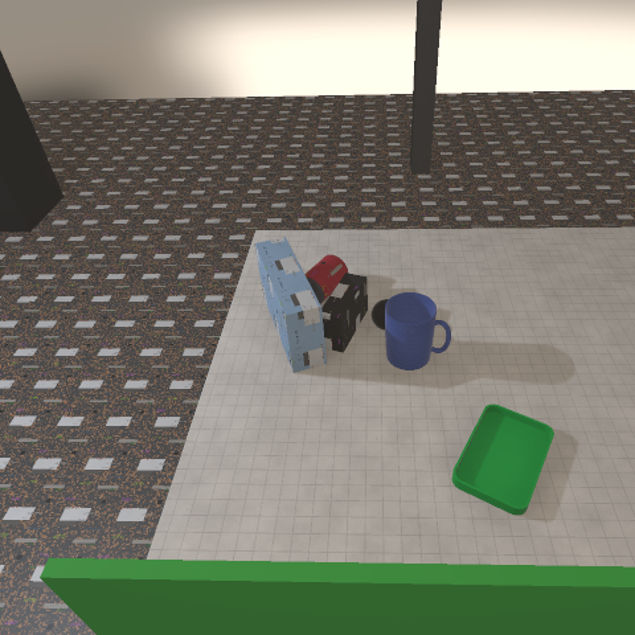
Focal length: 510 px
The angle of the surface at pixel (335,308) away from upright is 89 degrees.
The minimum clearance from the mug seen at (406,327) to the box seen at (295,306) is 11.9 cm.
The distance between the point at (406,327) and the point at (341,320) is 13.7 cm.
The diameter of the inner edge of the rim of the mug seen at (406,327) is 9.4 cm.
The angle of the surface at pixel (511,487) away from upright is 90 degrees.
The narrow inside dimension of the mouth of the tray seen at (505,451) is 11.4 cm.
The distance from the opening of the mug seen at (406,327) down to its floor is 12.1 cm.
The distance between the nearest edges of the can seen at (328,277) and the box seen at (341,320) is 3.8 cm.
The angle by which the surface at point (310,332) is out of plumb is 0 degrees.
